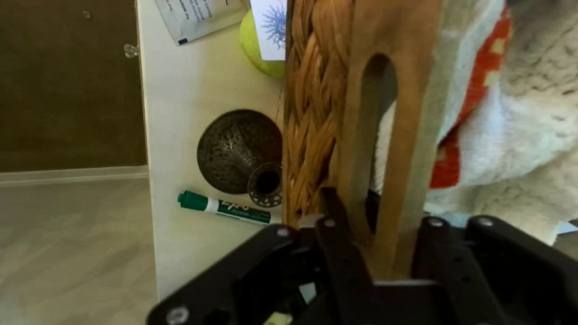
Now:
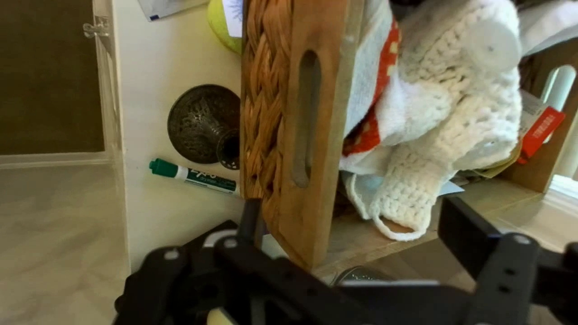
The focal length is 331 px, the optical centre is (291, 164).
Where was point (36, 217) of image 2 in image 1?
[81, 232]
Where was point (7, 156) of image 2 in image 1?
[60, 170]
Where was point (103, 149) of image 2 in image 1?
[145, 162]
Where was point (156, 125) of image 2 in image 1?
[184, 155]
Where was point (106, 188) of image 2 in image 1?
[147, 203]
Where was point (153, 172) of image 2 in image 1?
[182, 206]
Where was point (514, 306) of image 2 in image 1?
on the gripper
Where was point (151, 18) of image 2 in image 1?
[179, 42]
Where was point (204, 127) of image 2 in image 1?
[235, 157]
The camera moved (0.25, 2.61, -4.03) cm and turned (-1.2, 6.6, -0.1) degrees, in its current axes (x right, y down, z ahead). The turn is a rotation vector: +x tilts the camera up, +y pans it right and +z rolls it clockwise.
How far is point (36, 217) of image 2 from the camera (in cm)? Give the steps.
In image 1: (81, 232)
Lens distortion: small
With the camera's turn undone = (81, 232) rotated by (1.2, -6.6, 0.1) degrees = (24, 230)
Parallax in y = 230 − 217 = 13 px
Pixels from centre = 230 − 164 = 66 px
Depth = (focal length × move down − pixels from centre × move ahead) ÷ parallax = (331 × 2.61 − 66 × (-4.03)) ÷ 13 = (863.91 − (-265.98)) ÷ 13 = 1129.89 ÷ 13 = 86.9 cm
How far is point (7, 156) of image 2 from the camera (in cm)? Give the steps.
In image 1: (60, 170)
Lens distortion: small
With the camera's turn undone = (60, 170) rotated by (1.2, -6.6, 0.1) degrees = (-2, 163)
Parallax in x = -2 − 7 = -9 px, too small to triangulate
Estimated depth ≈ 117.2 cm
